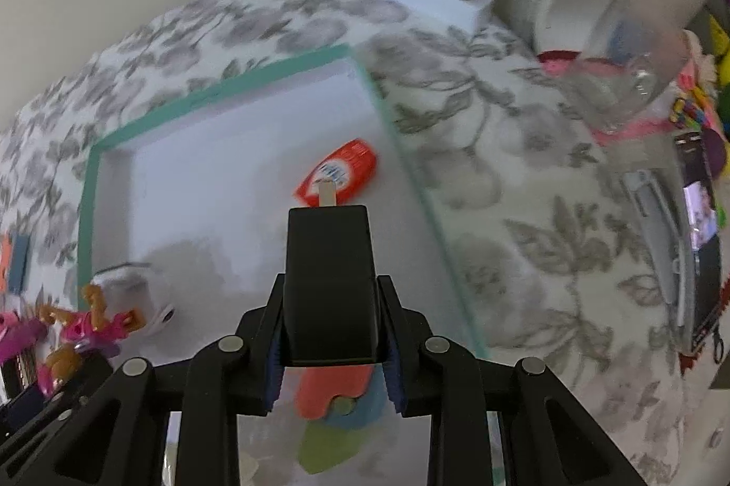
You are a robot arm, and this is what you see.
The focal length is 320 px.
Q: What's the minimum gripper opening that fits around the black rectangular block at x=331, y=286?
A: About 2.8 cm across.
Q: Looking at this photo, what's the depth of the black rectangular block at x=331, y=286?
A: Its depth is about 9.2 cm.
